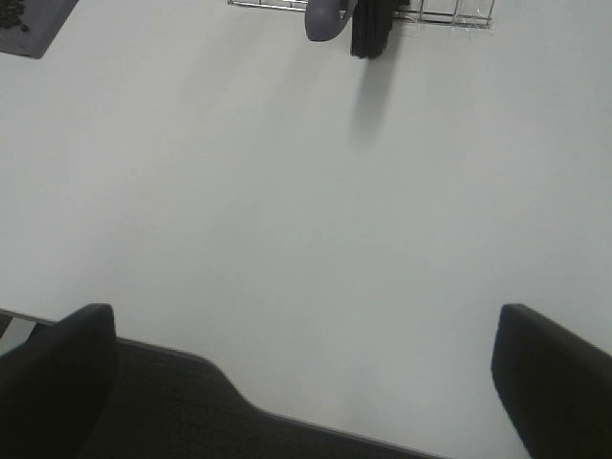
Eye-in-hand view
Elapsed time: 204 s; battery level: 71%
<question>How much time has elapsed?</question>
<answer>The elapsed time is 204 s.</answer>
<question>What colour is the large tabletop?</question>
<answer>The tabletop is white.</answer>
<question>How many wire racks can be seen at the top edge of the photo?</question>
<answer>One</answer>
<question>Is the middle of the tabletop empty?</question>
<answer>Yes, it is</answer>
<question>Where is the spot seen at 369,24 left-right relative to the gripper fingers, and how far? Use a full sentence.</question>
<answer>Seen from the wrist camera, the spot seen at 369,24 is offset from the fingertips by 72 mm right.</answer>
